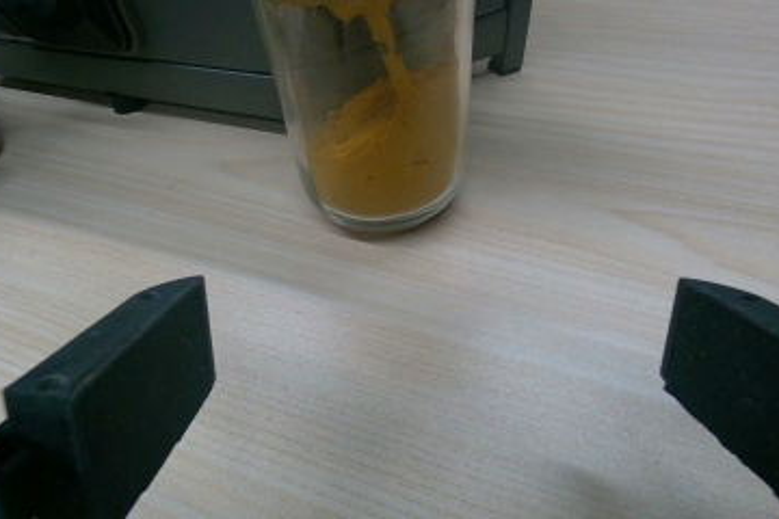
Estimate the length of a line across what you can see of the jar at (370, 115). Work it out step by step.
Actual size: about 5.5 cm
Edges: (284, 115), (466, 115)
Apparent size = 466 - 284 = 182 px
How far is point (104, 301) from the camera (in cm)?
15.2
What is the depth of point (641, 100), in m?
0.212
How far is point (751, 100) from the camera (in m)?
0.207
